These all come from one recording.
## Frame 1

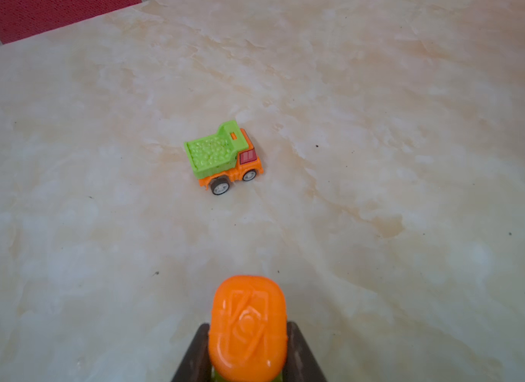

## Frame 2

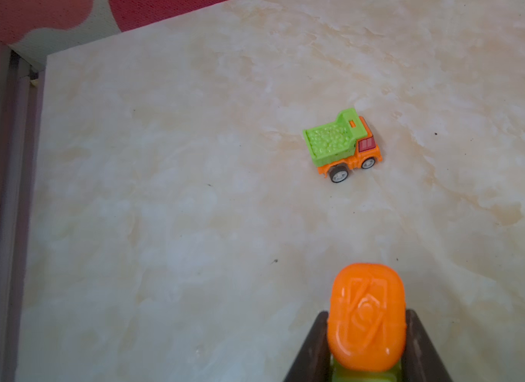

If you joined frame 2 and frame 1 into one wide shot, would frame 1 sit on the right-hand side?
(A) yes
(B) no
(A) yes
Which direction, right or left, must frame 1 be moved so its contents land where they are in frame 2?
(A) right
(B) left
(A) right
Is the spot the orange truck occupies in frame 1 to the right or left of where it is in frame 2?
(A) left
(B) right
(A) left
